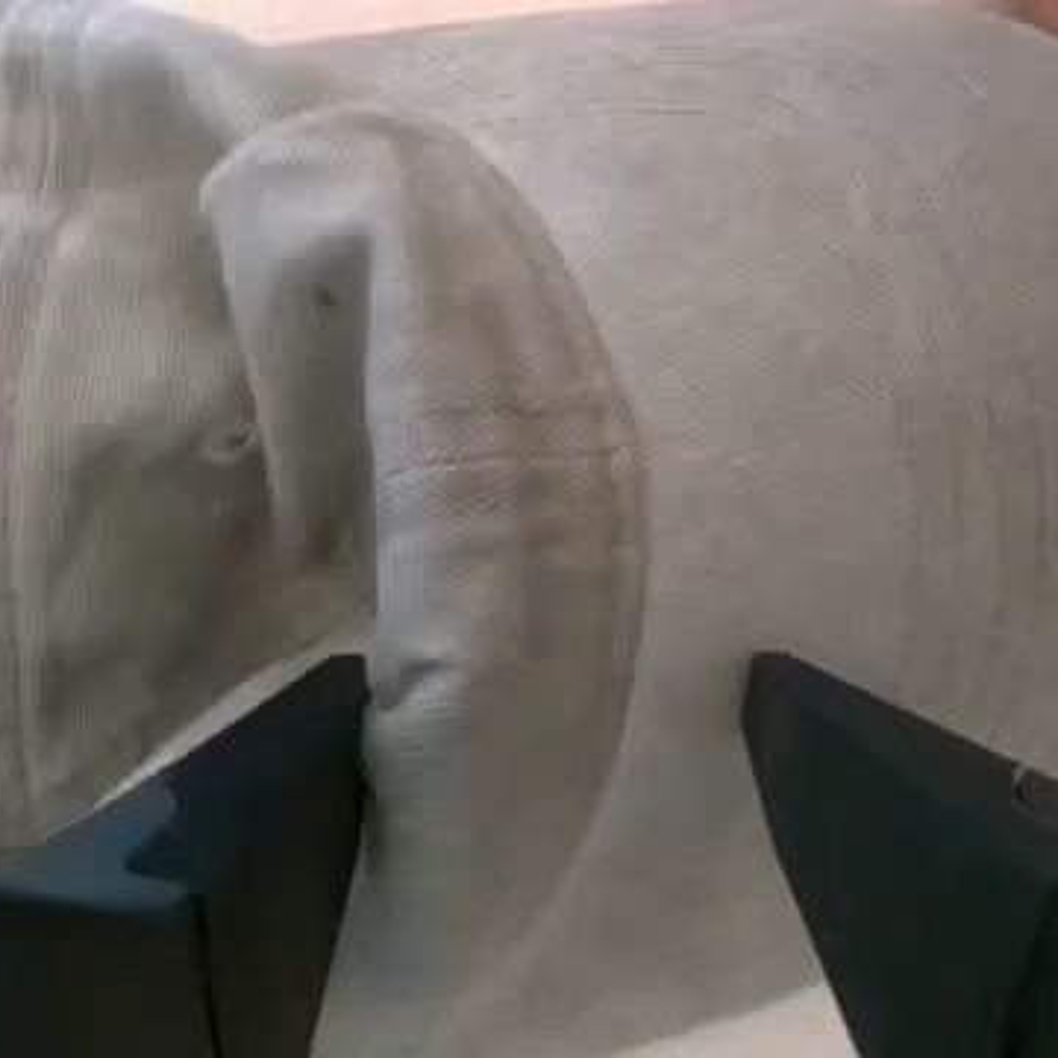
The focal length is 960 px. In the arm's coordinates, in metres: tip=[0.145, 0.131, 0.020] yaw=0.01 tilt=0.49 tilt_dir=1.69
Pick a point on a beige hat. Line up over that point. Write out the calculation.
Beige hat: at (501, 412)
Where the gripper would land: (566, 703)
Gap right in the picture ≈ -0.006 m
Gap up in the picture ≈ 0.029 m
Picture right, in the arm's axes = (cos(yaw), sin(yaw)) = (cos(0.01), sin(0.01)) = (1.000, 0.010)
Picture up, in the arm's axes = (-sin(yaw), cos(yaw)) = (-0.010, 1.000)
Move = gap right * picture right + gap up * picture up = -0.006 * (1.000, 0.010) + 0.029 * (-0.010, 1.000) = (-0.006, 0.029) m
New position = tip + move = (0.145, 0.131) + (-0.006, 0.029) = (0.139, 0.160) m
Length of the move = sqrt((-0.006)^2 + 0.029^2) = 0.030 m
Lined up before the move (within 0.02 m)? 0.030 >= 0.02, so no
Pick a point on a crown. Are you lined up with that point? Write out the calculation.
Crown: at (471, 559)
Where the gripper would land: (566, 703)
Gap right in the picture ≈ -0.009 m
Gap up in the picture ≈ 0.014 m
Picture right, in the arm's axes = (cos(yaw), sin(yaw)) = (cos(0.01), sin(0.01)) = (1.000, 0.010)
Picture up, in the arm's axes = (-sin(yaw), cos(yaw)) = (-0.010, 1.000)
Move = gap right * picture right + gap up * picture up = -0.009 * (1.000, 0.010) + 0.014 * (-0.010, 1.000) = (-0.009, 0.014) m
New position = tip + move = (0.145, 0.131) + (-0.009, 0.014) = (0.136, 0.145) m
Length of the move = sqrt((-0.009)^2 + 0.014^2) = 0.017 m
Lined up (within 0.02 m)? 0.017 < 0.02, so yes
